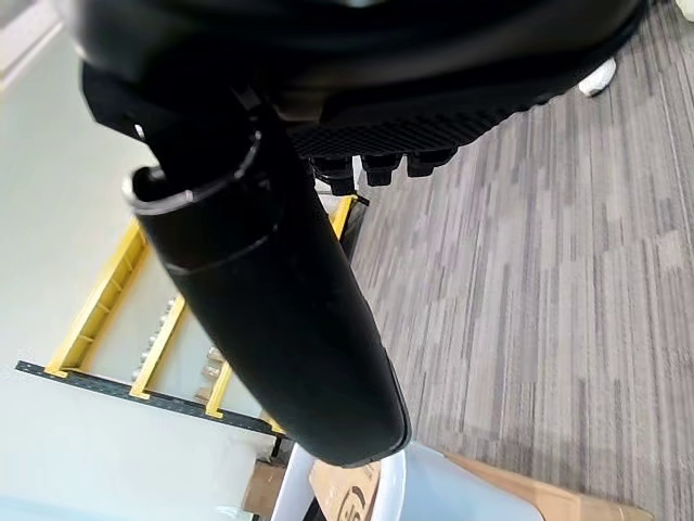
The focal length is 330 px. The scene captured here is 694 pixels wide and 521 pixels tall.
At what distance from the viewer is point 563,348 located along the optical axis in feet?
2.364

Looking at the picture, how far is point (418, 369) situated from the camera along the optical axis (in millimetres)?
1138

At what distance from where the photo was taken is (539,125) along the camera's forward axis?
1.095 meters

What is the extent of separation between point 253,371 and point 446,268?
1235mm

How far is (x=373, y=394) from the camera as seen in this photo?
0.078m

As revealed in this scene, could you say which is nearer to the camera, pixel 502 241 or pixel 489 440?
pixel 489 440

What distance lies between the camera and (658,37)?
80.1 cm

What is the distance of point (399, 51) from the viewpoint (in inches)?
1.97

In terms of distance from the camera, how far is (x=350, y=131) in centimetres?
7.0

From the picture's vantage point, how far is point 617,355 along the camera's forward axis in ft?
2.033

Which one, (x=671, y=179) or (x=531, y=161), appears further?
(x=531, y=161)

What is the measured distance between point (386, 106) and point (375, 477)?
46.9cm

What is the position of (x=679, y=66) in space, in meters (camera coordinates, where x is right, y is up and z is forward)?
(0.762, 0.469, 0.724)

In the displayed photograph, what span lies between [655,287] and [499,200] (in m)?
0.587

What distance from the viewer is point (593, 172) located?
32.74 inches

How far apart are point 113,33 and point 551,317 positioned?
0.907 metres

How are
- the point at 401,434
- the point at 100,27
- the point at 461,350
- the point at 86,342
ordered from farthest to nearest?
the point at 86,342
the point at 461,350
the point at 401,434
the point at 100,27

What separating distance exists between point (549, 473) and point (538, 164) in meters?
0.849

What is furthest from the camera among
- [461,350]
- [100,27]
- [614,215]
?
[461,350]

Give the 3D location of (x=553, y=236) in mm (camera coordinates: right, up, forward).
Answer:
(547, 93, 863)

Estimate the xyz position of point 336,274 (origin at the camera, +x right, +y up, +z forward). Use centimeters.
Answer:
(-0.2, -0.1, 6.7)

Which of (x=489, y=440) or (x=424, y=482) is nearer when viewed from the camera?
(x=424, y=482)

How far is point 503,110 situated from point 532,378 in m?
0.846
